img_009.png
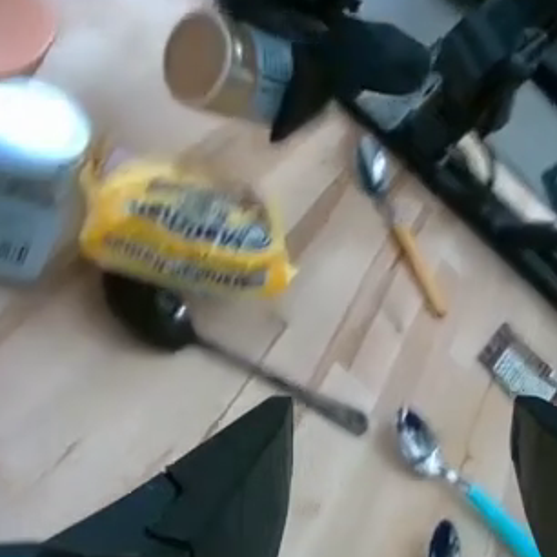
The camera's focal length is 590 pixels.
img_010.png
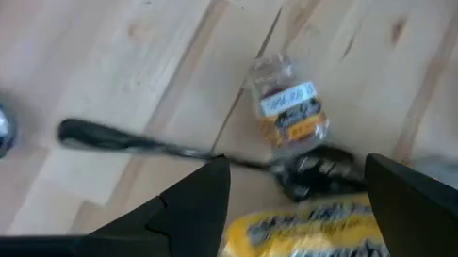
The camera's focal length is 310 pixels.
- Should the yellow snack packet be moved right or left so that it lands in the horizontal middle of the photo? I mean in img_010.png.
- left
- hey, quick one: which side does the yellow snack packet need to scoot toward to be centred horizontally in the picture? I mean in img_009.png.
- right
